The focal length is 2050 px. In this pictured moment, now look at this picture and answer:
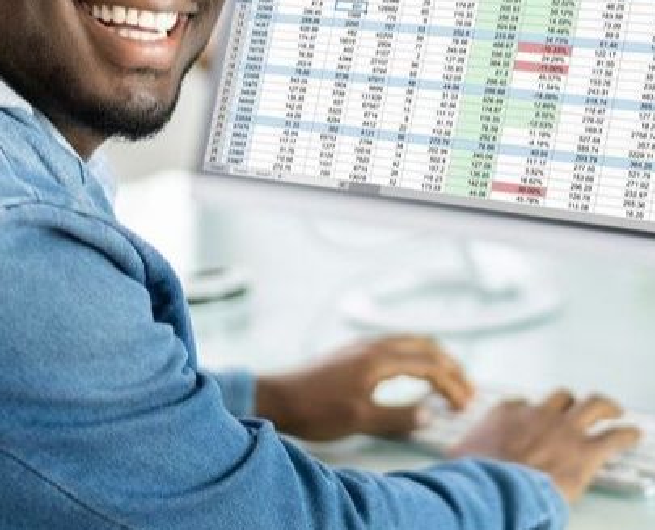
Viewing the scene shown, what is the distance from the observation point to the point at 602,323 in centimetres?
203

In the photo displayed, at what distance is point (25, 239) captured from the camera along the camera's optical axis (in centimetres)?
116

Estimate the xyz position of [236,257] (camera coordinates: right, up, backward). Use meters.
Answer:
(-0.10, 0.01, -2.29)

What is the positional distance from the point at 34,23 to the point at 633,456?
59cm

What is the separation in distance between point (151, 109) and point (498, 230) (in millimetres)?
477

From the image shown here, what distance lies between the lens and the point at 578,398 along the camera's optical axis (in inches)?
70.4

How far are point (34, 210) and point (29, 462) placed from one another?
0.14 metres

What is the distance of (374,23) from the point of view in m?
1.90

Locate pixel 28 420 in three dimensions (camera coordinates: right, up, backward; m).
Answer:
(-0.17, -0.09, -1.15)

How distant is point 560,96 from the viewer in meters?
1.80

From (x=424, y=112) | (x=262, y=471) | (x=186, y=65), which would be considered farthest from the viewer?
(x=424, y=112)

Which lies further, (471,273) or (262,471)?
(471,273)

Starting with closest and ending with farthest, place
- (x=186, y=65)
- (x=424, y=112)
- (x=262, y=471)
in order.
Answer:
(x=262, y=471) < (x=186, y=65) < (x=424, y=112)

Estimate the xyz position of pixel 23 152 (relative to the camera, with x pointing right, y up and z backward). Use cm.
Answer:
(-19, 7, -126)

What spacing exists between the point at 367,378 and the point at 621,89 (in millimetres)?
335

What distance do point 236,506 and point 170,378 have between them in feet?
0.28

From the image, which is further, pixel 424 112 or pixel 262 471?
pixel 424 112

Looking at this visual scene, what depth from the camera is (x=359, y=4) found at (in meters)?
1.91

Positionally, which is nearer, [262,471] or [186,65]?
[262,471]

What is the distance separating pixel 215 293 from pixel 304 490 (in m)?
0.86

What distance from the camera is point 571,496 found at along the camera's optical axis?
1.54 m

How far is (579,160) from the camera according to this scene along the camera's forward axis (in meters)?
1.79

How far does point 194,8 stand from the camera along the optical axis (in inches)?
57.4
